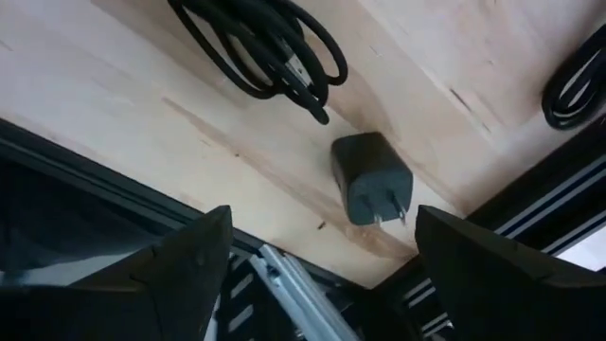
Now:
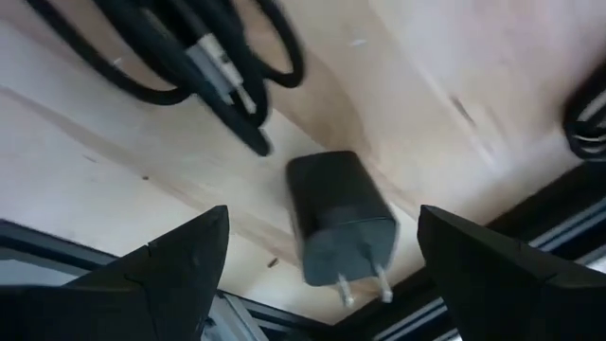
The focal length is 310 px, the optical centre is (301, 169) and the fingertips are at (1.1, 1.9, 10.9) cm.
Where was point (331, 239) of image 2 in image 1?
[365, 185]
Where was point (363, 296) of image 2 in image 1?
[395, 261]
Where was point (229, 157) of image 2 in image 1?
[294, 140]
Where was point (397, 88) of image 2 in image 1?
[408, 84]
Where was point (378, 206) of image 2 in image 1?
[399, 165]
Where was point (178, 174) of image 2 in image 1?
[258, 153]
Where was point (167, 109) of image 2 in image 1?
[257, 106]
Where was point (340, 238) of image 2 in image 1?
[372, 184]
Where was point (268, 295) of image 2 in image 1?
[318, 255]
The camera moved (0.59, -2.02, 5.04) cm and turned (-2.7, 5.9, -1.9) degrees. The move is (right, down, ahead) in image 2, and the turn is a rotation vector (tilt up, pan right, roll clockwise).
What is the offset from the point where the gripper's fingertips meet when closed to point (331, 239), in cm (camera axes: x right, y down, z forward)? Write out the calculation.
Match in image 1: (365, 185)
Lens distortion: small
Without the rotation = (365, 185) rotated by (2.7, -5.9, 1.9) degrees = (332, 172)
Shift in y = 172 - 239 = -67 px
Pixels from centre = 172 - 169 = 3 px
Depth = (focal length * move down - pixels from centre * move ahead) / shift = (310 * (-2.02) - 3 * 5.04) / (-67) = (-626.2 - 15.12) / (-67) = -641.32 / (-67) = 9.6 cm
Right of the camera = (x - centre x) * depth / focal length = (331 - 301) * 9.6 / 310 = 0.9 cm
Down from the camera = (y - centre y) * depth / focal length = (239 - 169) * 9.6 / 310 = 2.2 cm
From the fingertips = (right, down, depth) - fingertips = (0.9, 2.2, 9.6) - (1.1, 1.9, 10.9) = (-0.2, 0.3, -1.3) cm
Would the fingertips close on that exact spot? yes
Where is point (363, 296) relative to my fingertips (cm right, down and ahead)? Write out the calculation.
Match in image 1: (395, 261)
Lens distortion: small
Without the rotation = (395, 261) rotated by (2.7, -5.9, 1.9) degrees = (357, 246)
Shift in y = 246 - 296 = -50 px
Pixels from centre = 246 - 169 = 77 px
Depth = (focal length * move down - pixels from centre * move ahead) / shift = (310 * (-2.02) - 77 * 5.04) / (-50) = (-626.2 - 388.08) / (-50) = -1014.28 / (-50) = 20.3 cm
Right of the camera = (x - centre x) * depth / focal length = (363 - 301) * 20.3 / 310 = 4.1 cm
Down from the camera = (y - centre y) * depth / focal length = (296 - 169) * 20.3 / 310 = 8.3 cm
From the fingertips = (right, down, depth) - fingertips = (4.1, 8.3, 20.3) - (1.1, 1.9, 10.9) = (3.0, 6.4, 9.4) cm
Would the fingertips close on that exact spot? no
